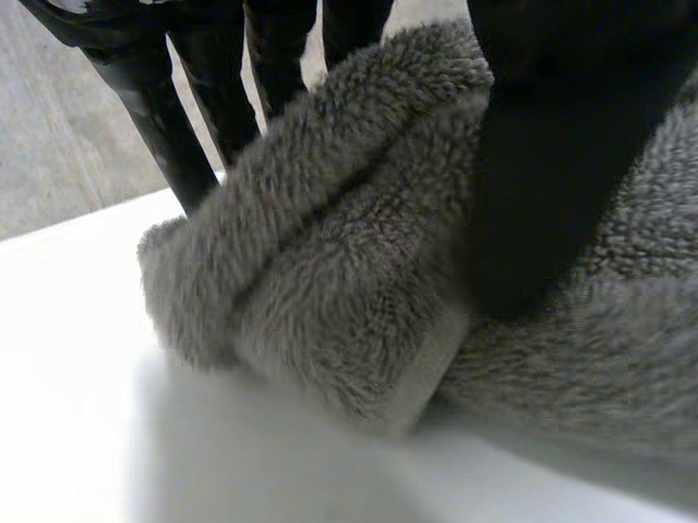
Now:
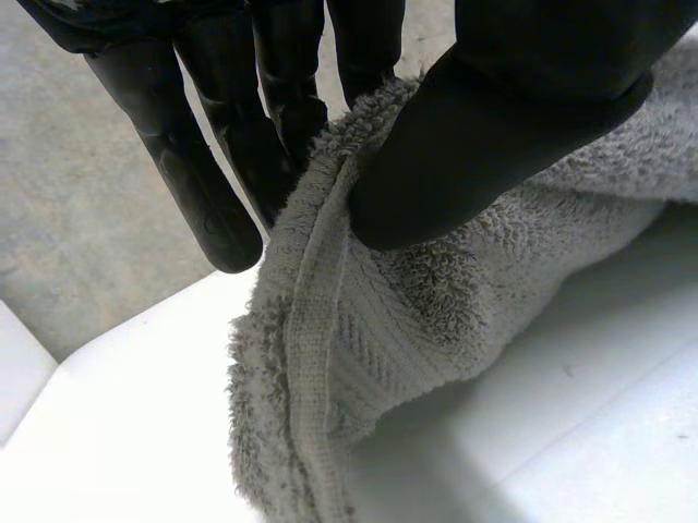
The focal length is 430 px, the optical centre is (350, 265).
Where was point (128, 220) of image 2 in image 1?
out of view
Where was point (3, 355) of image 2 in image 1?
out of view
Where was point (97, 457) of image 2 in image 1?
out of view
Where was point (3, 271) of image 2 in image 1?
out of view
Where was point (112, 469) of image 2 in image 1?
out of view
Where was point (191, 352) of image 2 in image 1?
out of view
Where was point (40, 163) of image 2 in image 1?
out of view
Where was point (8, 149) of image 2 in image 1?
out of view
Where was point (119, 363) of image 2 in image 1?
out of view
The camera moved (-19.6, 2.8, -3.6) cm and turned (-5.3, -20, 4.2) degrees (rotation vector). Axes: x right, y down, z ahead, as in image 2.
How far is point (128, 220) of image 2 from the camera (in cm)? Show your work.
In image 1: out of view, so can't triangulate
Depth ≈ 59.4 cm
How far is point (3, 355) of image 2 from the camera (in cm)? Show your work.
In image 1: out of view, so can't triangulate
Depth ≈ 50.5 cm
